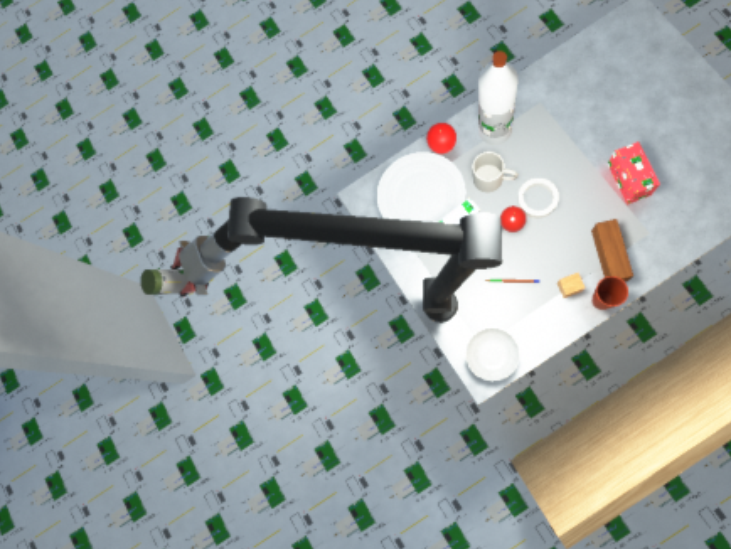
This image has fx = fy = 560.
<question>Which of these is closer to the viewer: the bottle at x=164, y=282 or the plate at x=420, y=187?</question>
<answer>the bottle</answer>
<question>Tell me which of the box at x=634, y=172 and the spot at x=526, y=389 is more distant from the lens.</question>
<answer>the spot at x=526, y=389</answer>
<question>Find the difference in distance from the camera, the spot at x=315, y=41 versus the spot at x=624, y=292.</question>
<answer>1.29 meters</answer>
